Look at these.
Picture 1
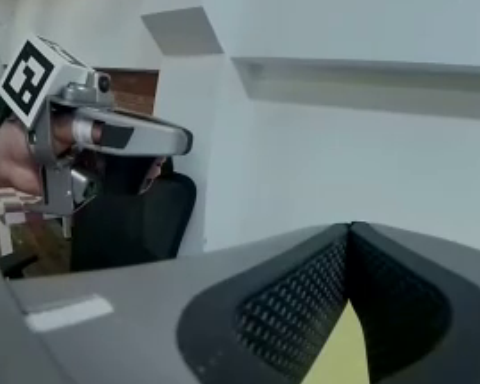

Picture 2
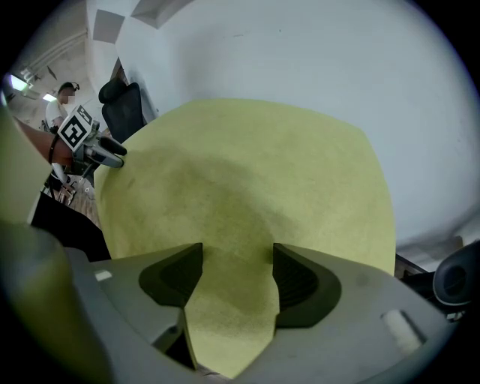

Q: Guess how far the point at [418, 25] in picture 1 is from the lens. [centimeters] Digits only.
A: 56
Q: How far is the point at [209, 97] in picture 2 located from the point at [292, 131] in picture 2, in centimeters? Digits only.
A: 58
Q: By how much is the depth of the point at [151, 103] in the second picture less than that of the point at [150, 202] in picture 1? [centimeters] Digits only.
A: 58
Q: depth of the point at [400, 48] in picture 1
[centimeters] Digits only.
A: 61
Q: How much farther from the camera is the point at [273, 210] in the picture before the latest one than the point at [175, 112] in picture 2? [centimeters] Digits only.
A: 77
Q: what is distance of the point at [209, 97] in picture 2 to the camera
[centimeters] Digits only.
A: 53
